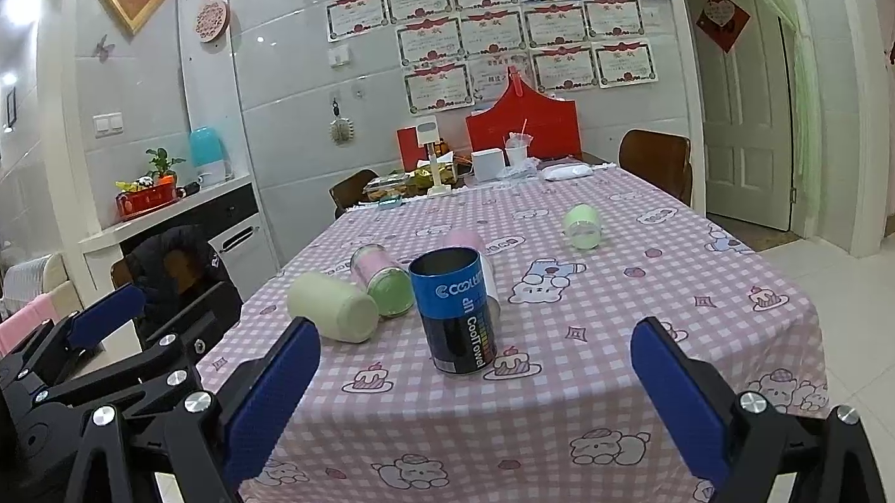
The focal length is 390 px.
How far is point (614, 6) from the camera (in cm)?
146.6
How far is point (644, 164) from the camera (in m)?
1.152
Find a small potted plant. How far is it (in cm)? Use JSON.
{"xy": [161, 162], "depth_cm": 126.0}
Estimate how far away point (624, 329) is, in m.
0.372
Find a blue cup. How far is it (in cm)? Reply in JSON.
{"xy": [445, 277], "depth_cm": 31.9}
